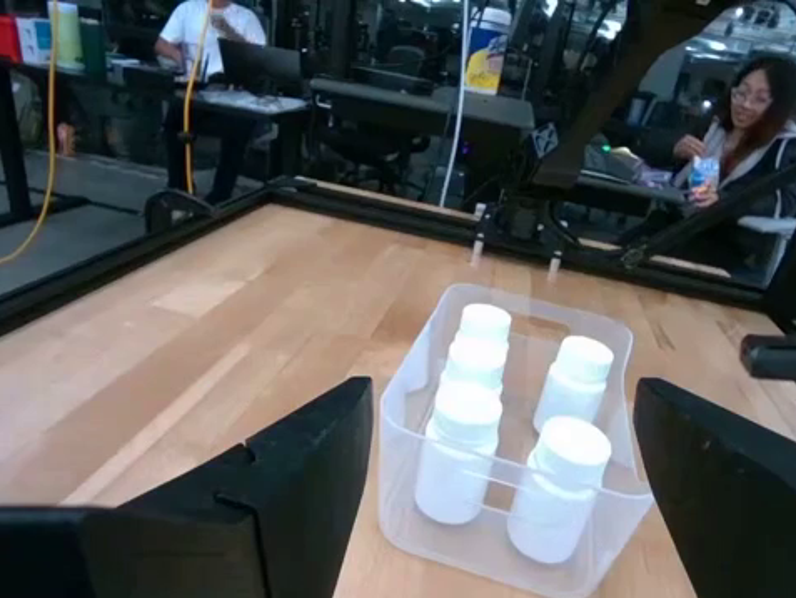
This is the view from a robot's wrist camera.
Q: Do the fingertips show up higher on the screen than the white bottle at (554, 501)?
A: yes
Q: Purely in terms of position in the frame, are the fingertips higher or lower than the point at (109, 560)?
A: higher
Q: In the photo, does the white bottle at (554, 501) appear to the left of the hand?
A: no
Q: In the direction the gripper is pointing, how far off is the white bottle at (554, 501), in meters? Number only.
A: 0.104
